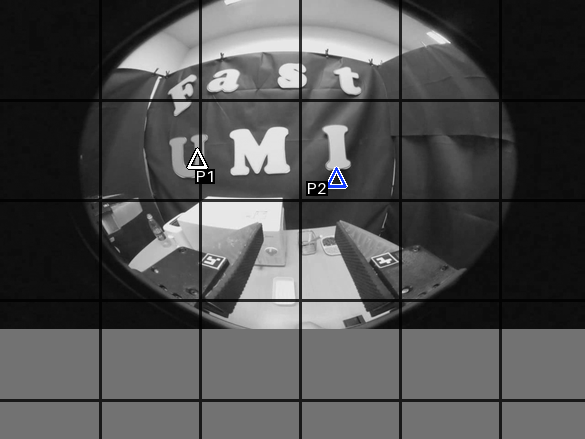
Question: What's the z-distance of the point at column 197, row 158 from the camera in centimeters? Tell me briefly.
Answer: Around 80.3 centimetres.

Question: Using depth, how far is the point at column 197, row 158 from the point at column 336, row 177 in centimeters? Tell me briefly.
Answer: Roughly 90.6 centimetres in a straight line.

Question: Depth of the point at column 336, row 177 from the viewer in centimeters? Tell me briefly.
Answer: The camera is 88.7 centimetres from the point at column 336, row 177.

